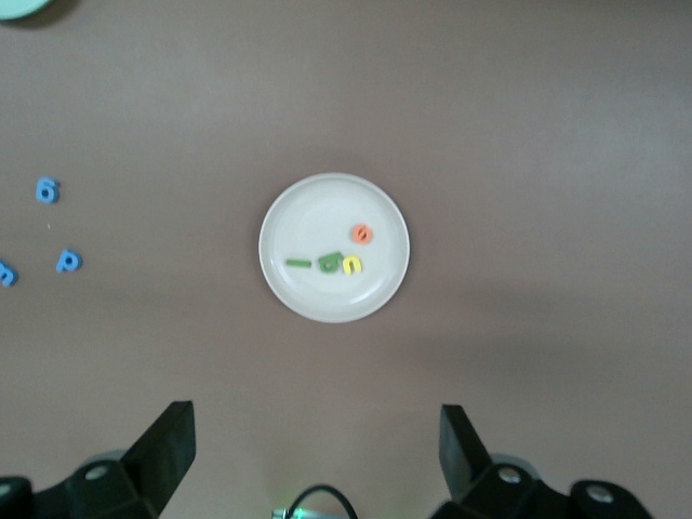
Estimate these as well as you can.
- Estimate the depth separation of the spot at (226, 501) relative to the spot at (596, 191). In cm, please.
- 11.5 centimetres
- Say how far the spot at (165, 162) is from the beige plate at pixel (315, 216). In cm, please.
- 21.2 centimetres
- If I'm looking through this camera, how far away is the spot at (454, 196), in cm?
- 56.0 centimetres
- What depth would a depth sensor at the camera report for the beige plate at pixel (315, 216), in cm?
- 56.3 centimetres
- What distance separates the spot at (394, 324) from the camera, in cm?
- 60.0 centimetres
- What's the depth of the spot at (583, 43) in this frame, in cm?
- 51.7 centimetres
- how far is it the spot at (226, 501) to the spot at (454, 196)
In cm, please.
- 59.4 centimetres
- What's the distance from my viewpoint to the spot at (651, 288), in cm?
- 58.2 centimetres
